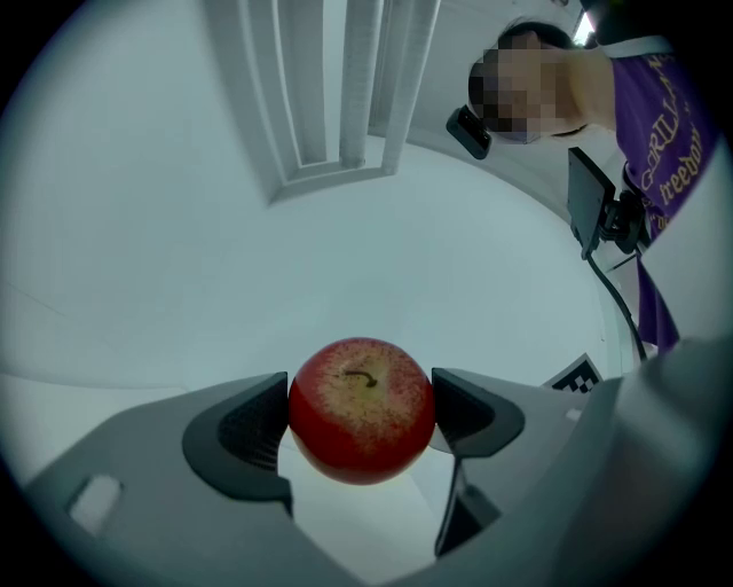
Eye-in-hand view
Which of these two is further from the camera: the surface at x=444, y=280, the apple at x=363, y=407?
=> The surface at x=444, y=280 is the farther one.
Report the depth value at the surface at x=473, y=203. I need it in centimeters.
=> It's roughly 80.3 cm from the lens.
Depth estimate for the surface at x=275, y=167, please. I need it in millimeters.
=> Somewhere near 622 mm.
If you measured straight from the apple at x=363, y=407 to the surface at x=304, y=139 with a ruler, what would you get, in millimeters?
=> That's roughly 1118 mm.
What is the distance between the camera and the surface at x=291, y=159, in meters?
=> It's about 0.706 m away.
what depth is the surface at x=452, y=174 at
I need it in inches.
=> 35.4 in.
